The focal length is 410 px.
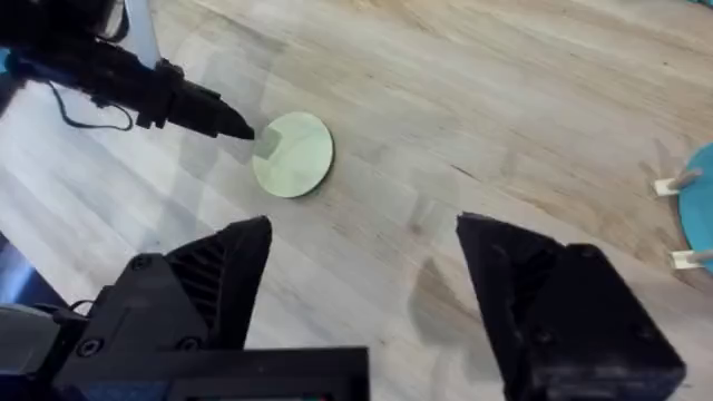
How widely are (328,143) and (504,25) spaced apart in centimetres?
25.3

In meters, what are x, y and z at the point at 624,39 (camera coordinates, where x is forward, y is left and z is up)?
(0.434, -0.280, 0.166)

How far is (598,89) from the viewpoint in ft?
1.42

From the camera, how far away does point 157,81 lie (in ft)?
1.32

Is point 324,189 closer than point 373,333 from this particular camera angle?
No

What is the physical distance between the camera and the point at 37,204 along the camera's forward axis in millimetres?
680

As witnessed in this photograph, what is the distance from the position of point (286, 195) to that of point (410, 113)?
0.611 ft

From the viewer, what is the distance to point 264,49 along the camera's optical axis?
59.1 centimetres

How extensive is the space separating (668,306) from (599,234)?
84 mm

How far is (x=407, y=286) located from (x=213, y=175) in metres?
0.31

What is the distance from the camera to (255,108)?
1.883 feet

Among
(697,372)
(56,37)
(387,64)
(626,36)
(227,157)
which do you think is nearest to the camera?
(697,372)

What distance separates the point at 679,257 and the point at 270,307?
430mm

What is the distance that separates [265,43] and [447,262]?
40.2 centimetres

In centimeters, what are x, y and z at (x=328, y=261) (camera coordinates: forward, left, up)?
(49.2, 4.1, -8.1)

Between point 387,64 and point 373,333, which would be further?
point 387,64

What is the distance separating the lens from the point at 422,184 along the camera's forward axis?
47.3cm

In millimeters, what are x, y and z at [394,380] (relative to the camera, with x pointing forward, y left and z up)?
(439, -36, -201)

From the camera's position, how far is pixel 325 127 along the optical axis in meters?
0.52

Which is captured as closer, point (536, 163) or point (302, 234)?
point (536, 163)

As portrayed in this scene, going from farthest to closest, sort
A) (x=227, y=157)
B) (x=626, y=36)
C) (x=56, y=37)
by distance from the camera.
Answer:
1. (x=227, y=157)
2. (x=626, y=36)
3. (x=56, y=37)

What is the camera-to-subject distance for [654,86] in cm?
41.5

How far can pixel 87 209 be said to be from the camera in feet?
2.10
